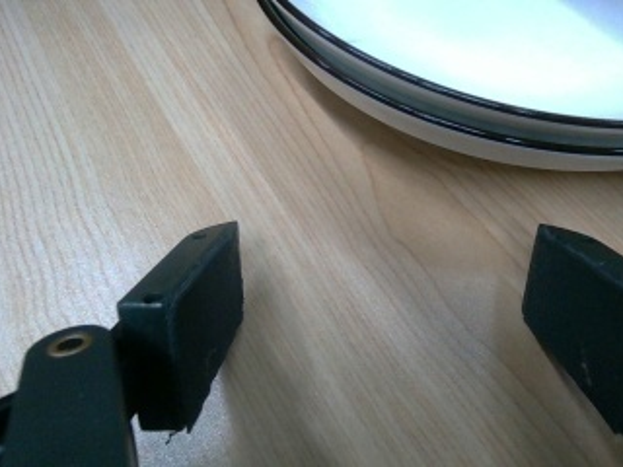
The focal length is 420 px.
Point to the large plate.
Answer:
(516, 100)

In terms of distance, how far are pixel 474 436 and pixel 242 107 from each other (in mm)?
114

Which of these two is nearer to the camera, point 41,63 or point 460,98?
point 460,98

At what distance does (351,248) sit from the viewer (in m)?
0.112

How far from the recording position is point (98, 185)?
0.127 m

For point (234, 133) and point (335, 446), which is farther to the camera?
point (234, 133)

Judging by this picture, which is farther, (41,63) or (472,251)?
(41,63)

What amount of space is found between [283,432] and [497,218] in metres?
0.077

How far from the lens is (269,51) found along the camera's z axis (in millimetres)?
151

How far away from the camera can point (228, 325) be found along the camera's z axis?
0.085 m

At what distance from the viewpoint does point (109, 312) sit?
0.108 meters

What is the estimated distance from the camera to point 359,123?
0.132 meters

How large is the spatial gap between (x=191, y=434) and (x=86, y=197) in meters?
0.074

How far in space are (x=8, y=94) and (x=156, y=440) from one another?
0.417 feet

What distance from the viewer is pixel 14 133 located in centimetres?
13.9

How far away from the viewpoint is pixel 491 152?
0.303ft

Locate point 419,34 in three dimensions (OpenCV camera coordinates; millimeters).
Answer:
(36, -67, 138)

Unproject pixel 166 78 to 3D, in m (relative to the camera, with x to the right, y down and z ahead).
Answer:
(-0.049, -0.053, 0.147)
